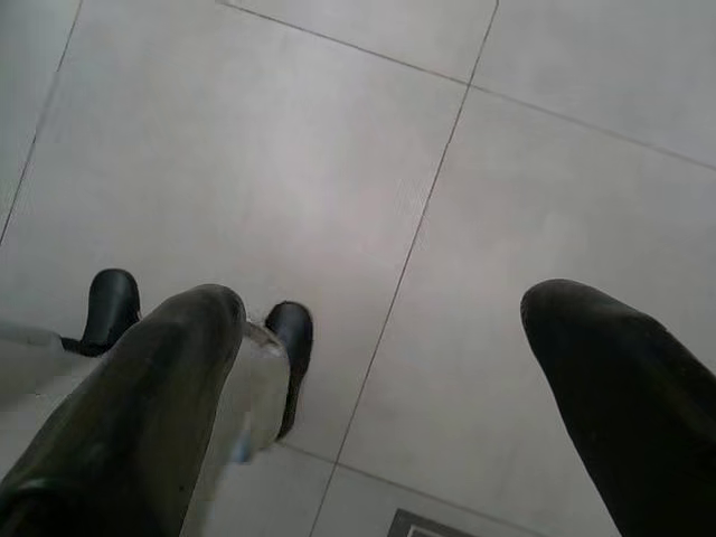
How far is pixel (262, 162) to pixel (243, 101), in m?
The distance is about 0.089 m.

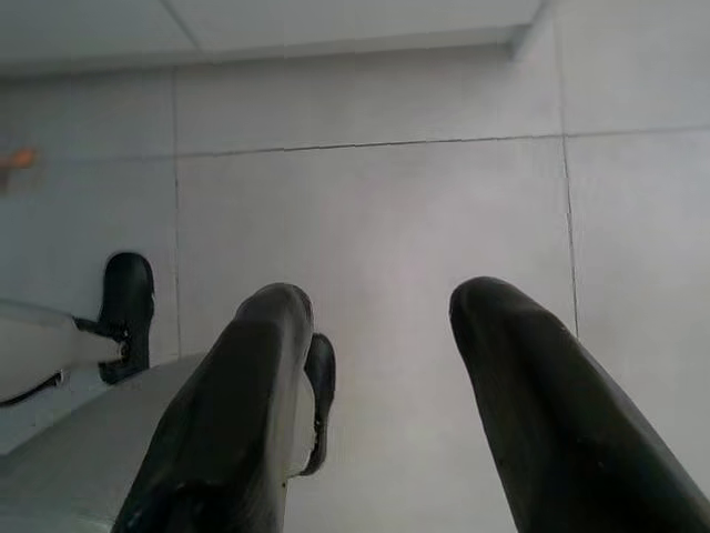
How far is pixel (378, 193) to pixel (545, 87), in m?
The distance is about 0.276 m.

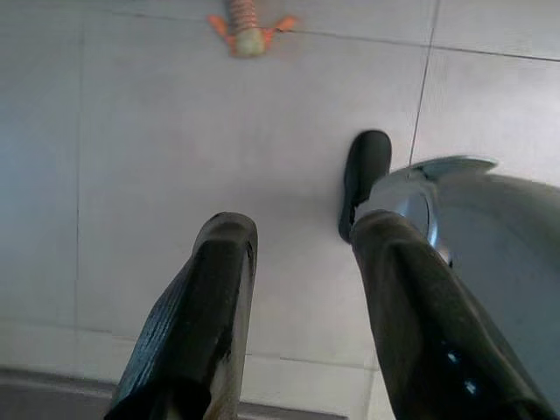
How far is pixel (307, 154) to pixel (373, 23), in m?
The distance is about 0.223 m.

